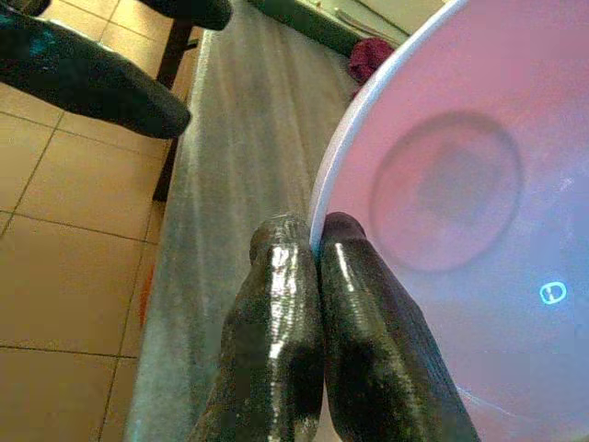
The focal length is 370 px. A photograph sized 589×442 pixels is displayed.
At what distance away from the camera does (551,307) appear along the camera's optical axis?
14.7 centimetres

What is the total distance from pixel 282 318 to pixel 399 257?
3.44 inches

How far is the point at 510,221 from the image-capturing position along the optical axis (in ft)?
0.478

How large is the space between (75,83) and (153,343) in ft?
0.321

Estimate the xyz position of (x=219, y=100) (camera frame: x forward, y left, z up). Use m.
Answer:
(0.238, 0.049, 0.073)

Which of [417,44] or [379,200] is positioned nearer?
[417,44]

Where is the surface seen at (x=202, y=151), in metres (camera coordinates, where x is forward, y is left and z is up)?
(0.208, 0.052, 0.035)

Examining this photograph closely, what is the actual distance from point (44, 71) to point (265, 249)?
0.094 meters

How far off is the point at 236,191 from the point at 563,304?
159mm

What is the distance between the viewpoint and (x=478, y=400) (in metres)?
0.141

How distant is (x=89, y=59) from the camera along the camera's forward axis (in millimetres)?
114

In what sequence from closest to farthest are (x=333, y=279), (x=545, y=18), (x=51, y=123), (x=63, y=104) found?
(x=333, y=279) → (x=545, y=18) → (x=63, y=104) → (x=51, y=123)

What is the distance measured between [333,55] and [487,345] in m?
0.291

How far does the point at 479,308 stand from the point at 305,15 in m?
0.300

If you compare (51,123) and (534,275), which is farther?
(51,123)

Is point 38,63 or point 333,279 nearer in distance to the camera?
point 333,279

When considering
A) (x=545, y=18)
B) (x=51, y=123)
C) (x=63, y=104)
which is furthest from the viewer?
(x=51, y=123)

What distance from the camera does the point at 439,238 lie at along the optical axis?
141mm

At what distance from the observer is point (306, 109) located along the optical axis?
0.279m

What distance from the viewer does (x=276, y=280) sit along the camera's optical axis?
67 mm

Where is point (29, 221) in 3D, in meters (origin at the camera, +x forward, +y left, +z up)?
(0.834, 0.605, -0.018)

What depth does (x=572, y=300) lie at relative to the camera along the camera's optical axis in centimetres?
14.6

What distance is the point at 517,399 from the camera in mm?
143
